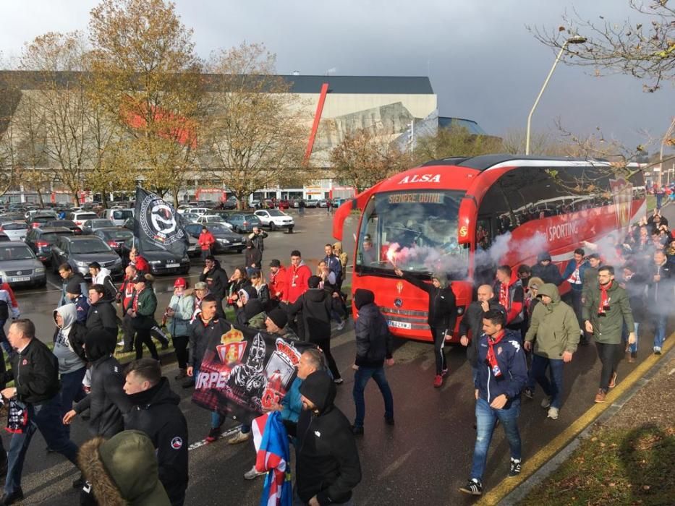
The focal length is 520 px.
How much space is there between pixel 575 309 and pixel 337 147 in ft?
70.3

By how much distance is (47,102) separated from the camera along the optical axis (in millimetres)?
31922

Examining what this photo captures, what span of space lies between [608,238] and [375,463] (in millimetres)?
12850

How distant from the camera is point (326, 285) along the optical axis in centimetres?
1130

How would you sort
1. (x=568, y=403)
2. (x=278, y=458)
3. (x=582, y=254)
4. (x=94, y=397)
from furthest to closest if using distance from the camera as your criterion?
(x=582, y=254) > (x=568, y=403) > (x=94, y=397) > (x=278, y=458)

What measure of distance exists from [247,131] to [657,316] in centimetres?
3152

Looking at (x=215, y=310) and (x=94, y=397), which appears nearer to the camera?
(x=94, y=397)

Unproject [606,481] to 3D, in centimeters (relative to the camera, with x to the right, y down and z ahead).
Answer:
(245, 208, 473)

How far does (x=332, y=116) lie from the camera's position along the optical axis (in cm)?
7644

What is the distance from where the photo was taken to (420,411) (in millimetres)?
6859

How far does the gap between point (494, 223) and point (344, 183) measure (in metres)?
26.7

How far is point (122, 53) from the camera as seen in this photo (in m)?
27.3

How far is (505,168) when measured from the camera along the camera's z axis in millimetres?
10477

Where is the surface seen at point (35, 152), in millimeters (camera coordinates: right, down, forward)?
(-19608, -6544, 33719)

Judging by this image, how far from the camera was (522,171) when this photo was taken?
11117 mm

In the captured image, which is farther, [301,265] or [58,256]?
[58,256]

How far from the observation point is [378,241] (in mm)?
10023

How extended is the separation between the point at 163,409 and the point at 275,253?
22836mm

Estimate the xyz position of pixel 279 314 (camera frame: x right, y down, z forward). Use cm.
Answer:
(-64, 68, 575)

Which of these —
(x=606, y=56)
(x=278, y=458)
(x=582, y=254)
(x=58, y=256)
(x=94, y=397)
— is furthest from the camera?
(x=58, y=256)

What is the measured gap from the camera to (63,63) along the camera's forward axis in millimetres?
31172

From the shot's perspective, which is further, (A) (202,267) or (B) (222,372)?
(A) (202,267)

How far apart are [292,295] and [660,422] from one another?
5879 millimetres
